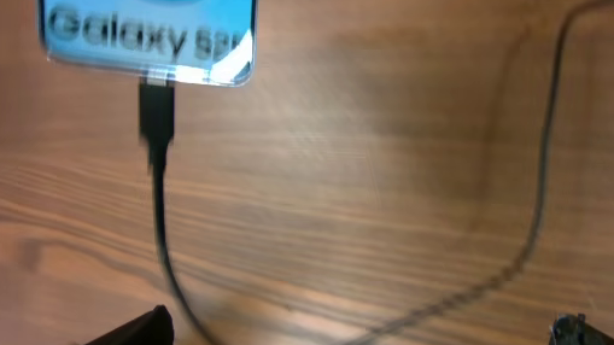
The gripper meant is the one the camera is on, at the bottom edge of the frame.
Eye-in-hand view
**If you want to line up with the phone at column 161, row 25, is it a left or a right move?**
left

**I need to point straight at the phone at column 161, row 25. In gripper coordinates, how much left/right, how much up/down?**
0.072 m left / 0.066 m up

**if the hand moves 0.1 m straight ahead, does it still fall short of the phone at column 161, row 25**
nope

